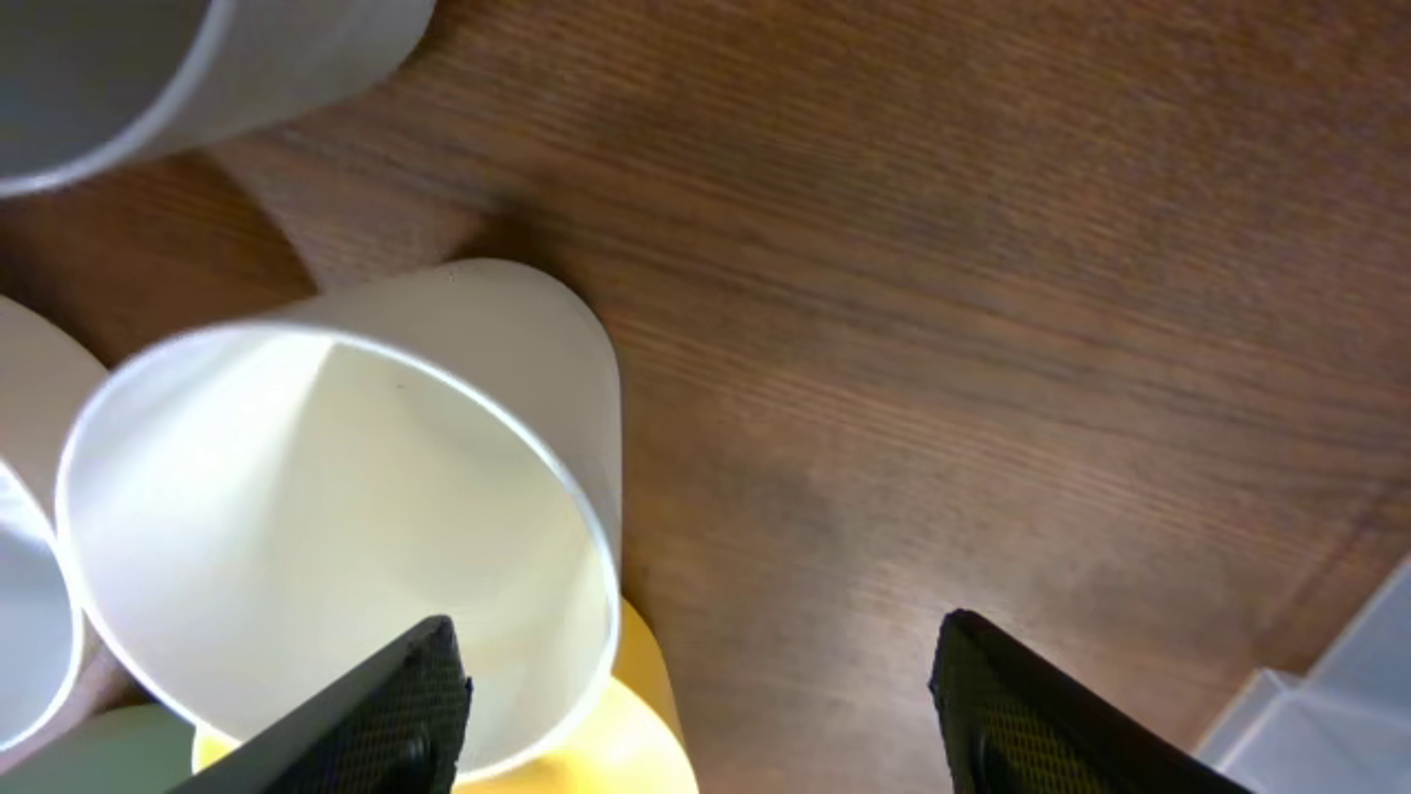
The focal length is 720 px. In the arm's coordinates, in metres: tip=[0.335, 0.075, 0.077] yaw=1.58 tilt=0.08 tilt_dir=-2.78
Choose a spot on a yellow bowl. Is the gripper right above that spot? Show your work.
Yellow bowl: at (625, 750)
Where the gripper would land: (714, 403)
Error right in the picture ≈ -0.024 m
Error up in the picture ≈ -0.099 m
Picture right, in the arm's axes = (cos(yaw), sin(yaw)) = (cos(1.58), sin(1.58)) = (-0.009, 1.000)
Picture up, in the arm's axes = (-sin(yaw), cos(yaw)) = (-1.000, -0.009)
Move = error right * picture right + error up * picture up = -0.024 * (-0.009, 1.000) + (-0.099) * (-1.000, -0.009) = (0.099, -0.023) m
Goal = tip + move = (0.335, 0.075) + (0.099, -0.023) = (0.434, 0.052) m
Distance to move = sqrt(0.099^2 + (-0.023)^2) = 0.102 m
Lined up (within 0.02 m)? 0.102 >= 0.02, so no
